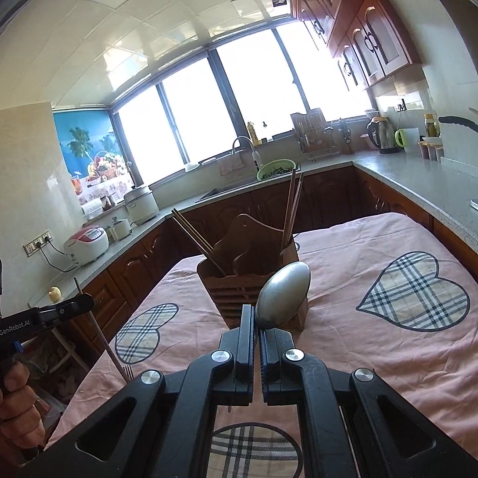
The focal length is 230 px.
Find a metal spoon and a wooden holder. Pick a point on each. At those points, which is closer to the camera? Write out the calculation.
Metal spoon: at (284, 292), depth ≈ 10.0 cm
Wooden holder: at (234, 291), depth ≈ 32.4 cm
Comparison: 10.0 < 32.4
Closer: metal spoon
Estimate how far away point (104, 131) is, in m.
1.712
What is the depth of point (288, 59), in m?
1.378
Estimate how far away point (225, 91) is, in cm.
160.0
